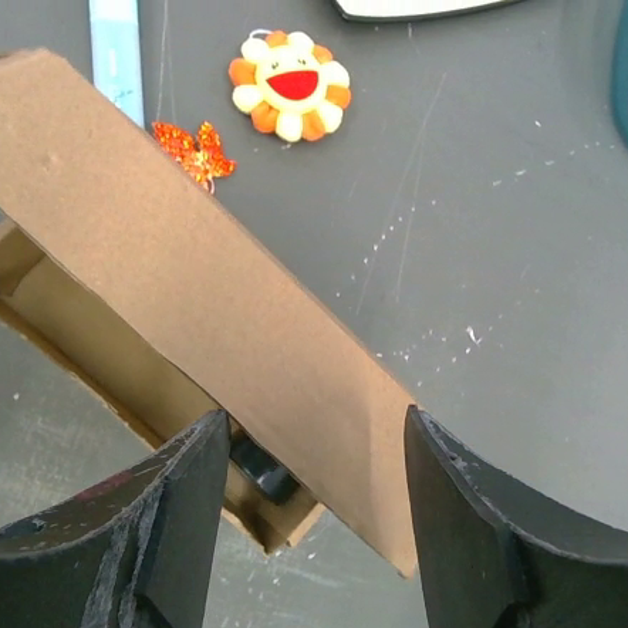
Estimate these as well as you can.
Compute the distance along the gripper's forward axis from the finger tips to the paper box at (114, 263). 3.1 cm.
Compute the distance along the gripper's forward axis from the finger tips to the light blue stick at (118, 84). 20.1 cm.
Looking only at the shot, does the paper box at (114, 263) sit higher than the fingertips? Yes.
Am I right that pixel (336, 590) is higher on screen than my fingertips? No.
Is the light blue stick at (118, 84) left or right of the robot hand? Left.
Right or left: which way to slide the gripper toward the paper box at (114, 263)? Left.
